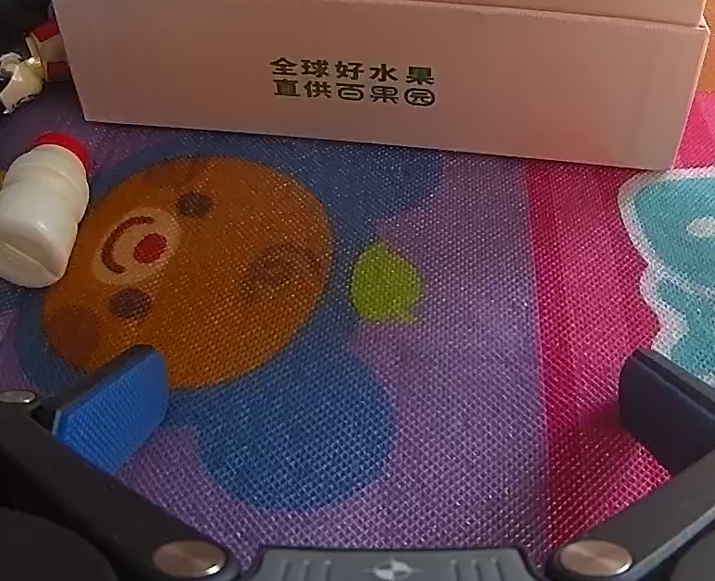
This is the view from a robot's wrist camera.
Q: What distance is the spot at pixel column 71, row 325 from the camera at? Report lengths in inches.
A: 6.8
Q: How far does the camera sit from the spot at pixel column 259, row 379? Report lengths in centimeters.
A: 16.0
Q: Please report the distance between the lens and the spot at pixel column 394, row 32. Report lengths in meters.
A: 0.180
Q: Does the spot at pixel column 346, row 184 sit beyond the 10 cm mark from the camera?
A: yes
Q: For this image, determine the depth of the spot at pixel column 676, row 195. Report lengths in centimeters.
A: 19.2
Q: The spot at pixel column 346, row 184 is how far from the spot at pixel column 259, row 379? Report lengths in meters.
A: 0.071
